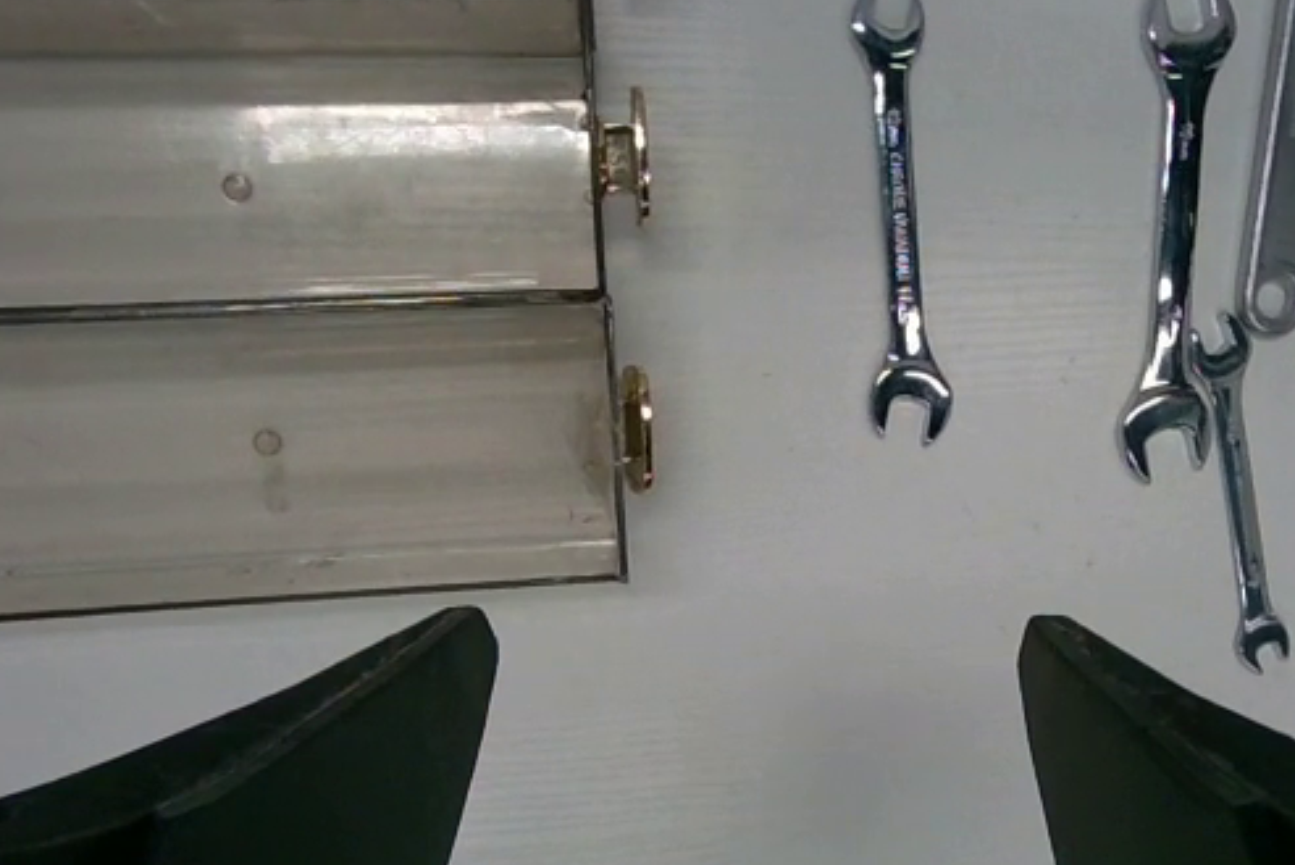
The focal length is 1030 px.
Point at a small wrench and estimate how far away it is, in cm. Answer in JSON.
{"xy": [902, 214], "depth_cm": 34.5}
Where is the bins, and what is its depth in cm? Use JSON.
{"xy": [282, 432], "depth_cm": 32.3}
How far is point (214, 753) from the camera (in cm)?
9.1
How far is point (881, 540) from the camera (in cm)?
36.1
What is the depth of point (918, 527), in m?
0.362
